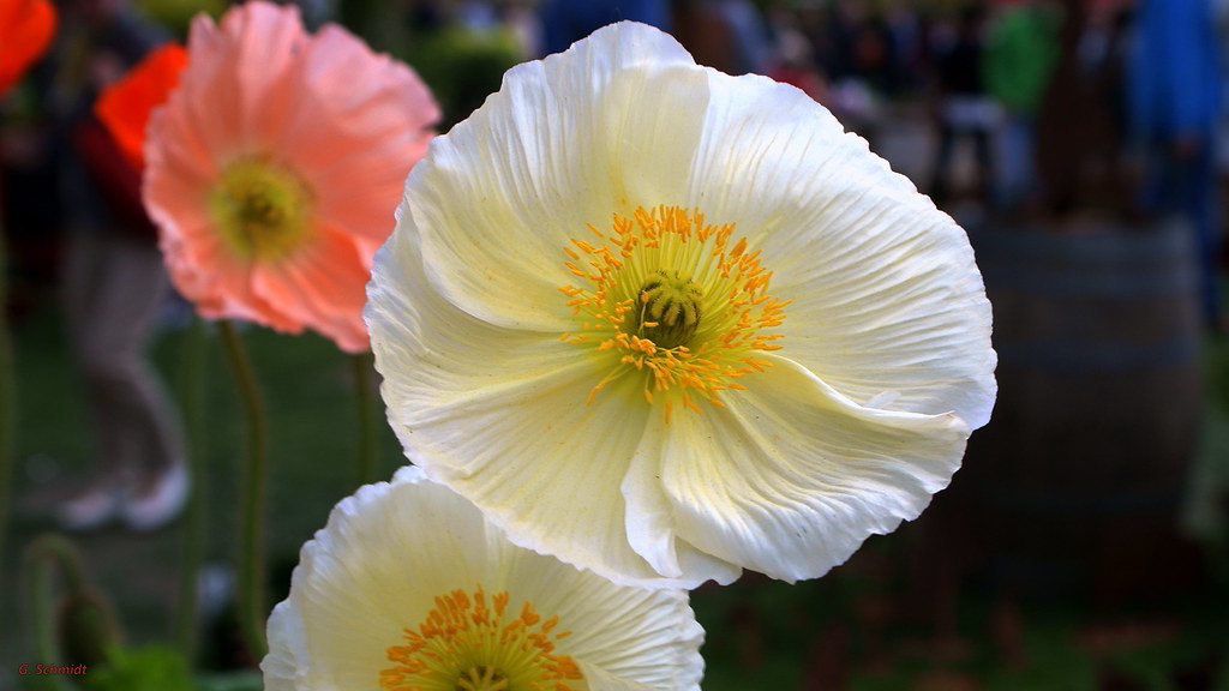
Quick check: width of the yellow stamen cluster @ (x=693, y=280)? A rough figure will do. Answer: 0.03 metres, roughly.
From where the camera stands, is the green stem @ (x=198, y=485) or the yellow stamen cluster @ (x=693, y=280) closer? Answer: The yellow stamen cluster is the nearer one.
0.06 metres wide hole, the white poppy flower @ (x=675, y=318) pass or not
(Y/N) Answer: N.
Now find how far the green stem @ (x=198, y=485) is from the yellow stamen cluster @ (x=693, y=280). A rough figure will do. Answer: approx 0.18 metres
